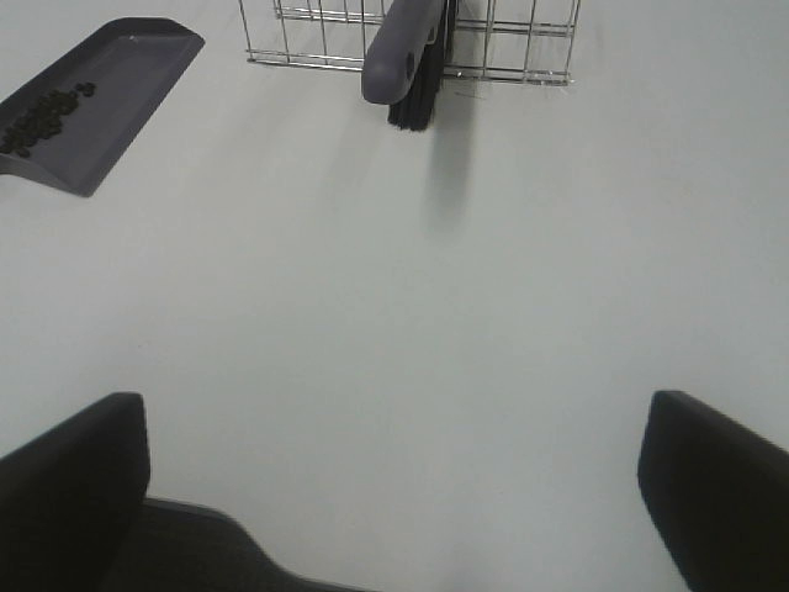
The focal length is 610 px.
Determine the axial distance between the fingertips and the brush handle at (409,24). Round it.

30cm

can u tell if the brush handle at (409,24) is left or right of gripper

right

